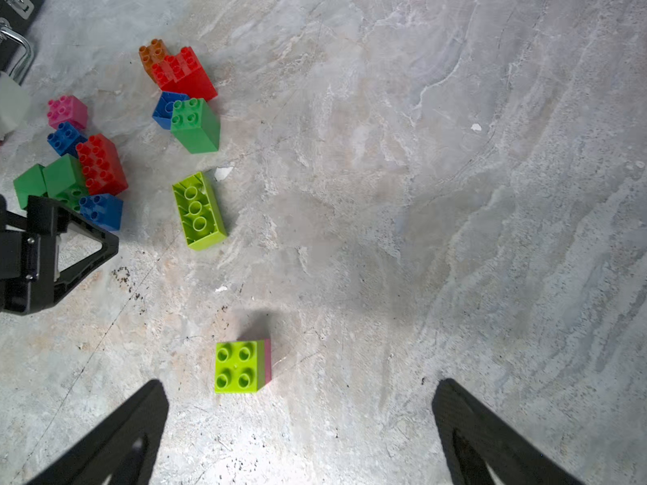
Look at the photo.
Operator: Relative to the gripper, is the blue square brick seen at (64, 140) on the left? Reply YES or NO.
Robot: YES.
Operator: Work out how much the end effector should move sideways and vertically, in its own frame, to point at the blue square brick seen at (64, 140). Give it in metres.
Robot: Left 0.268 metres, up 0.043 metres.
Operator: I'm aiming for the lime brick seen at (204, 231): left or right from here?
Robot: Left.
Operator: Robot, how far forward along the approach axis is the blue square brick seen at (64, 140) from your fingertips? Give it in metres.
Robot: 0.264 metres.
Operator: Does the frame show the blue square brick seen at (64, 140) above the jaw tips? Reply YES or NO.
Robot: YES.
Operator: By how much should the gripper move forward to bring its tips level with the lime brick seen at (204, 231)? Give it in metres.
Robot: 0.166 metres.
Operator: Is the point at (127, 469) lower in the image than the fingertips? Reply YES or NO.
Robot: YES.
